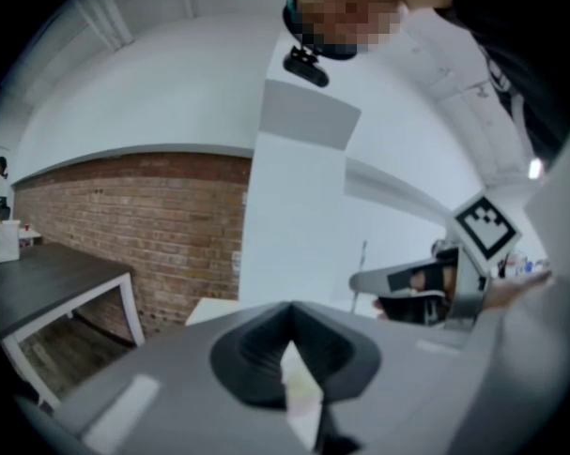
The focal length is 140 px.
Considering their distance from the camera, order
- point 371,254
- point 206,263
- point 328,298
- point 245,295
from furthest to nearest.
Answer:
point 371,254 → point 206,263 → point 328,298 → point 245,295

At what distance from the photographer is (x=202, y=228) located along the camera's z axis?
2.189 ft

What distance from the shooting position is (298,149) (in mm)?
551

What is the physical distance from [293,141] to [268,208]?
312 millimetres

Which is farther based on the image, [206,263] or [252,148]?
[206,263]

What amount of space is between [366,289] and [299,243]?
42.8 centimetres

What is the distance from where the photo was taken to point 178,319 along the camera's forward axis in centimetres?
64.5

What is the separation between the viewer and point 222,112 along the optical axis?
528mm

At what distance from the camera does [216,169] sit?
2.184 feet

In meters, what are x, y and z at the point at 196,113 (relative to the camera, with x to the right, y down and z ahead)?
(-0.423, -0.548, 0.503)

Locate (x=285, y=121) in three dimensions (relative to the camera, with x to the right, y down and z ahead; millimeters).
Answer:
(2, -428, 492)

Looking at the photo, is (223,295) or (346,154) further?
(223,295)

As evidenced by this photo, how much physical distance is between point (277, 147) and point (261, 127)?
0.366ft

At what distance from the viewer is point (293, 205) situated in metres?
0.554

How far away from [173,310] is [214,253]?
470mm

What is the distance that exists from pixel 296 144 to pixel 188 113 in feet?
1.809

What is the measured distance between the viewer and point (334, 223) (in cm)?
59.1

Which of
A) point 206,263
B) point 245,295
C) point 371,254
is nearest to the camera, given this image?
point 245,295

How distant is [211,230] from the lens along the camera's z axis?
0.677m

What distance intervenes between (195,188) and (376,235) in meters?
1.128

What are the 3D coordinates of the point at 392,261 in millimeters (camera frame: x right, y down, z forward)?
(811, 255, 897)

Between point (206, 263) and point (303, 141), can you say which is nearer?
point (303, 141)

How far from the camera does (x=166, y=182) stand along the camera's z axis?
2.020 feet
